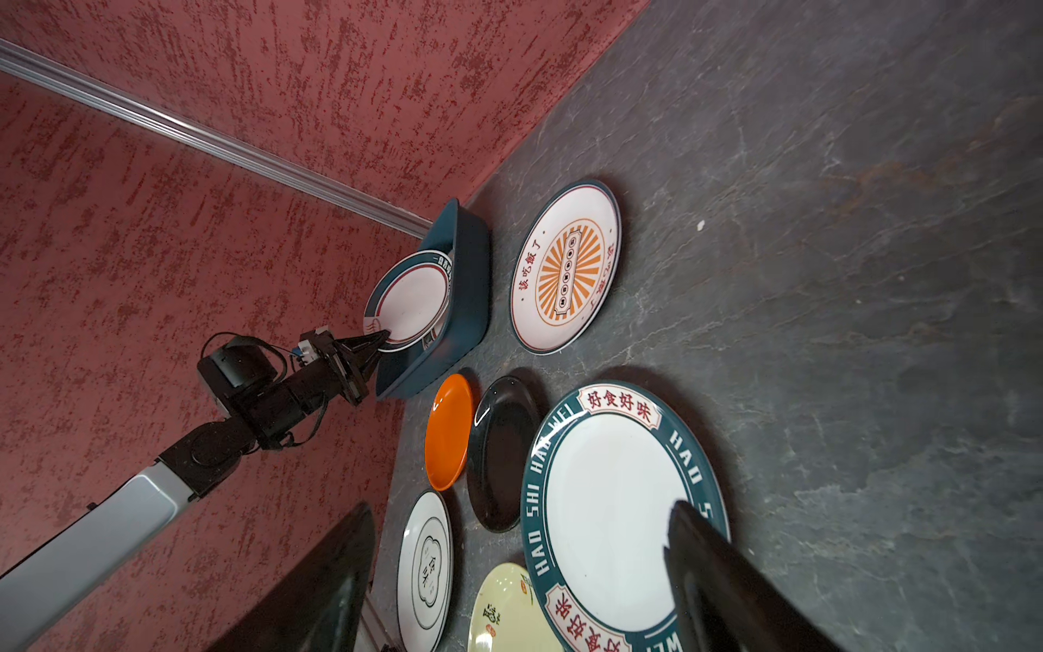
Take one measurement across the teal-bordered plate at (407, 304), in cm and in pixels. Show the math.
Real size ≈ 17.5 cm
Edges: (395, 350), (420, 251)
Apparent size = √((420 - 395)² + (350 - 251)²) = 102 px
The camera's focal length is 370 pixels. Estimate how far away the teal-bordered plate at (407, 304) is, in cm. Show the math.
Depth = focal length · real size / apparent size = 370 · 17.5 / 102 = 63.5 cm
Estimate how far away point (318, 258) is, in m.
0.788
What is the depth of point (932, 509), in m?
0.151
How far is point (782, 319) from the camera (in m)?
0.215
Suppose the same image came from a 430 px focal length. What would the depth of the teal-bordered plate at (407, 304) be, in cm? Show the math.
Depth = focal length · real size / apparent size = 430 · 17.5 / 102 = 73.8 cm
